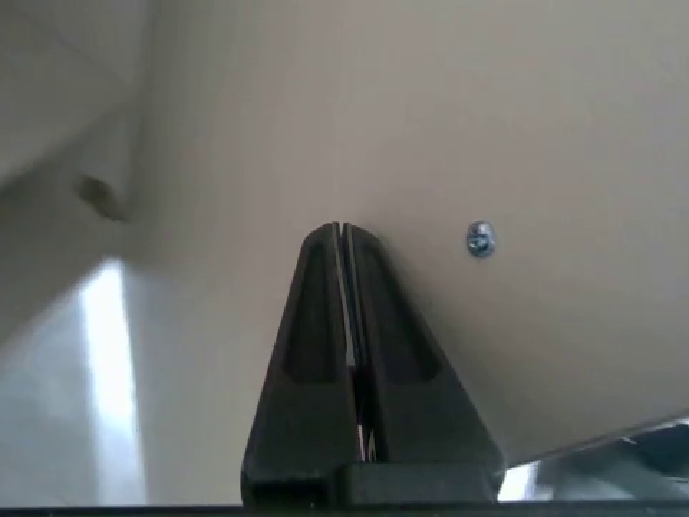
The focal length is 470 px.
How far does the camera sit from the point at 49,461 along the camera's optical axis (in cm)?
57.7

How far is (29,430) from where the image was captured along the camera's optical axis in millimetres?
583

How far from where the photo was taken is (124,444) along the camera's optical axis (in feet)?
2.07

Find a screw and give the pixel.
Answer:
(480, 240)

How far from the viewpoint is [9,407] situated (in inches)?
23.05

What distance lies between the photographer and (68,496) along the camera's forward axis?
0.57 meters

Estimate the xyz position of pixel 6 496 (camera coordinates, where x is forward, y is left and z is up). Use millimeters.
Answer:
(538, 419, -295)

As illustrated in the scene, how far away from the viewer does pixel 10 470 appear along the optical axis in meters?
0.55

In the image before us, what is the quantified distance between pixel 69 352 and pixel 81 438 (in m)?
0.13

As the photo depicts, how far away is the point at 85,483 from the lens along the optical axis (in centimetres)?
58.4

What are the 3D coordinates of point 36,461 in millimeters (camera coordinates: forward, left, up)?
(570, 402, -265)

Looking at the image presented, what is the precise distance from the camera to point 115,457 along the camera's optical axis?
0.62 meters
